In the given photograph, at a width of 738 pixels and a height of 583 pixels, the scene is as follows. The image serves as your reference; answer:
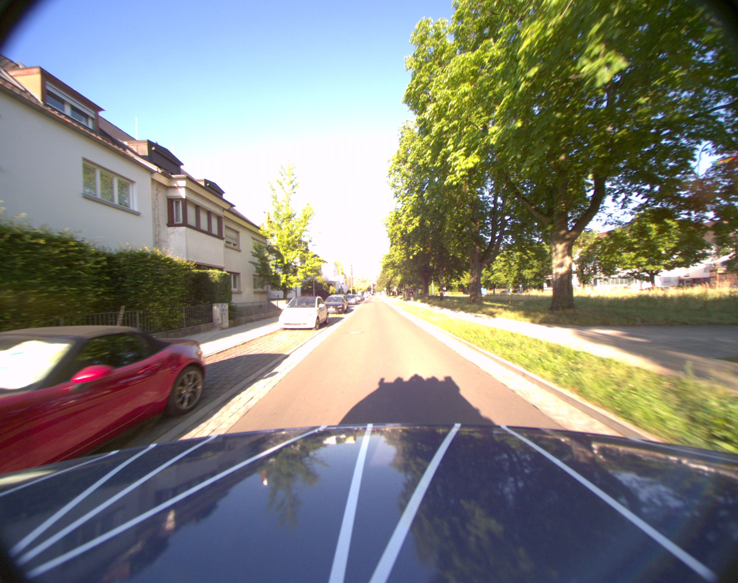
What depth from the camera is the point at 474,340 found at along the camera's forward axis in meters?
7.81

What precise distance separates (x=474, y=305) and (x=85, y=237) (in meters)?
20.9

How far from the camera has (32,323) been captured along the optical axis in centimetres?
525

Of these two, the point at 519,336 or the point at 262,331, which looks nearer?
the point at 519,336

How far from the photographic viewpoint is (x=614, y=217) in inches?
495

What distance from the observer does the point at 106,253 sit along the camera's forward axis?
25.2ft

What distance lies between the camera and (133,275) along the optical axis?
24.8 feet

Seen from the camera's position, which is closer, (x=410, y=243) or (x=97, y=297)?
(x=97, y=297)

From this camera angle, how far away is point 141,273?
25.4 ft

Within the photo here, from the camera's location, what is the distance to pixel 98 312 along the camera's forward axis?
7373 mm

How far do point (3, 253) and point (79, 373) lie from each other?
4.98 meters

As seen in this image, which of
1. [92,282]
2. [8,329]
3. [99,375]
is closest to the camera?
[99,375]

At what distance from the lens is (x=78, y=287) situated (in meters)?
6.04

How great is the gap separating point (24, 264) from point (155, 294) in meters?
3.16

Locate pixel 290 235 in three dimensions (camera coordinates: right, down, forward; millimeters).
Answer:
(-6214, -4521, 20074)

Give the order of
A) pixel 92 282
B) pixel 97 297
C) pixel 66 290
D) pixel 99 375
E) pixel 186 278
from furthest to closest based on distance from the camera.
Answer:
1. pixel 186 278
2. pixel 97 297
3. pixel 92 282
4. pixel 66 290
5. pixel 99 375

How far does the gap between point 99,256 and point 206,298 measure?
4100 millimetres

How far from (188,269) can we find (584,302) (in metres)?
22.6

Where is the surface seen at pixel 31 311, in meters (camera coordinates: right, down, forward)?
(-6.83, 0.35, 5.23)

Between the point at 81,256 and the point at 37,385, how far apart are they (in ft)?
19.4

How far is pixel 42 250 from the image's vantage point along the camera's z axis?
5.45m

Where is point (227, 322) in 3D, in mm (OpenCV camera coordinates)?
(-6487, 1273, 11797)

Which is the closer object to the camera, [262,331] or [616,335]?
[616,335]
